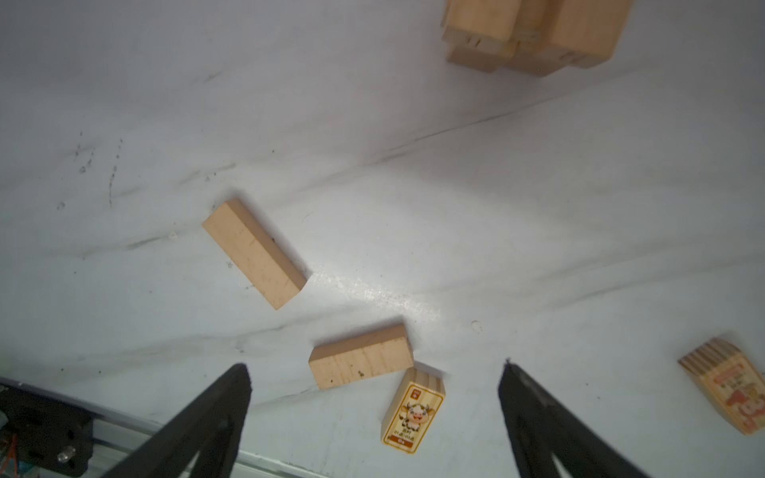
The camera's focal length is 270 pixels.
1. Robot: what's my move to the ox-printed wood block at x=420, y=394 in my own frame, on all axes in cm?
right: 3.7, then down: 10.4, then forward: 6.2
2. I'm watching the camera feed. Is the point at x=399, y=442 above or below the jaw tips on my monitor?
below
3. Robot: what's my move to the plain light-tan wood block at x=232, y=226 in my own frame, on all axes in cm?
left: 9.2, then up: 0.8, then forward: 9.9
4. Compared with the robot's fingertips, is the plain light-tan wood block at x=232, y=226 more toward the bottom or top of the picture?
top
